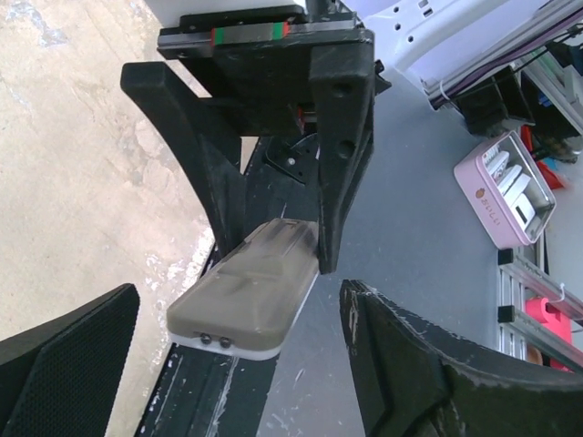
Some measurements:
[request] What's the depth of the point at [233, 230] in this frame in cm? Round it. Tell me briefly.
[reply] Seen from the camera, the point at [233, 230] lies at a depth of 21 centimetres.
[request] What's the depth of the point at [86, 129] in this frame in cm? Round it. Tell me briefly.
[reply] Seen from the camera, the point at [86, 129] lies at a depth of 38 centimetres.
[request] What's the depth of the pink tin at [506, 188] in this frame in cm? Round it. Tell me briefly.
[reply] Seen from the camera, the pink tin at [506, 188] lies at a depth of 74 centimetres.
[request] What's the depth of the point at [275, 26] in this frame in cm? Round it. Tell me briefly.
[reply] Seen from the camera, the point at [275, 26] lies at a depth of 14 centimetres.
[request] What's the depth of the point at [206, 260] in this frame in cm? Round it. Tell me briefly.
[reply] Seen from the camera, the point at [206, 260] lies at a depth of 41 centimetres.
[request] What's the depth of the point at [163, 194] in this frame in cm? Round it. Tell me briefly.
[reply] Seen from the camera, the point at [163, 194] lies at a depth of 41 centimetres.
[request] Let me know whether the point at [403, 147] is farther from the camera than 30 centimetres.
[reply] Yes
